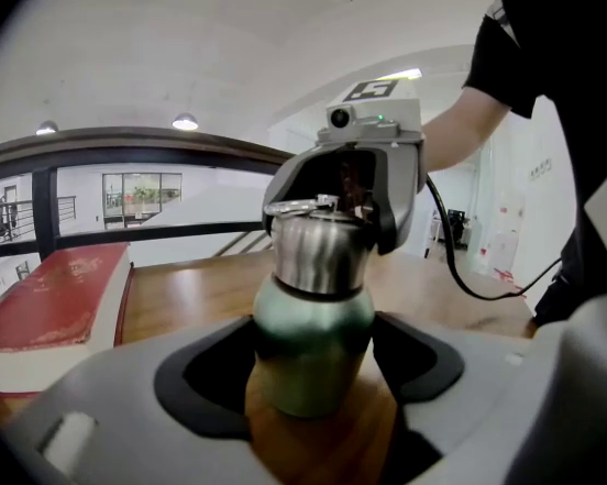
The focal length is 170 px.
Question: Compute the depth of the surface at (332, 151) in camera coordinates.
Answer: 4.9 inches

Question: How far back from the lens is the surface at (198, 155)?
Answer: 12.8 inches

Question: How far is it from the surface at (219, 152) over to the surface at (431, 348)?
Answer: 18.6 inches

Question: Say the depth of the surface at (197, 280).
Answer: 9.7 inches

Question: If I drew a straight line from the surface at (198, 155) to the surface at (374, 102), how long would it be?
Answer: 15.2 inches

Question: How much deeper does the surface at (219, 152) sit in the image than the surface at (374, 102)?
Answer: 9.5 inches

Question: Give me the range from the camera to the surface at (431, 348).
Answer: 2.1 inches

